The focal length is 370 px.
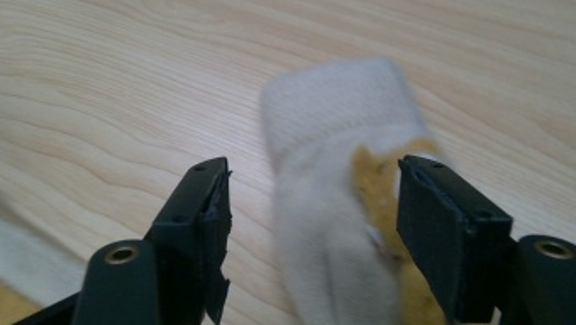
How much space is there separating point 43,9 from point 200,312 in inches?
11.54

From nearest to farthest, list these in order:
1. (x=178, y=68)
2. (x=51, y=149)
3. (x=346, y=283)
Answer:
1. (x=346, y=283)
2. (x=51, y=149)
3. (x=178, y=68)

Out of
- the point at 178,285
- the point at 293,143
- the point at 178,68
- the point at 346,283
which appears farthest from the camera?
the point at 178,68

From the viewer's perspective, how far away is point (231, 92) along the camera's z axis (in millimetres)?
208

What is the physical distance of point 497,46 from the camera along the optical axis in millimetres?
209

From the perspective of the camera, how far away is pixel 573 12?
218 mm

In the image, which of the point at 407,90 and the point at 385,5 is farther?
the point at 385,5

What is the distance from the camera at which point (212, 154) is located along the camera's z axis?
0.19 metres

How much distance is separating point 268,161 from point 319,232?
50 millimetres

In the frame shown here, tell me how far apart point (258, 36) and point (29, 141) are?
145mm

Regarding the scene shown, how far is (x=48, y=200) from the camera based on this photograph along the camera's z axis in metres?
0.18

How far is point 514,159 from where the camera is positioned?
0.562 ft

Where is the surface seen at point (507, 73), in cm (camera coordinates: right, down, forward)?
(11.8, -4.8, 19.8)

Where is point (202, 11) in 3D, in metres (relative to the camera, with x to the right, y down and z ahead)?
(-0.058, -0.104, 0.249)

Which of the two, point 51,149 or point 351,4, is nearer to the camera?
point 51,149

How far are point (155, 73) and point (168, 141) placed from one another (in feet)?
0.18

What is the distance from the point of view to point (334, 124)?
164 millimetres

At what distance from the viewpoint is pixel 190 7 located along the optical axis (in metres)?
0.25

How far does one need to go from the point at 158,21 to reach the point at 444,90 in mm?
188

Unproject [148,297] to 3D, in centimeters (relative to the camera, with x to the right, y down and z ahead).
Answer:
(-2.1, 2.0, 5.6)

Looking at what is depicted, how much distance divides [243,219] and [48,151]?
11.8 cm

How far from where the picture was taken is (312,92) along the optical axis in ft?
0.57
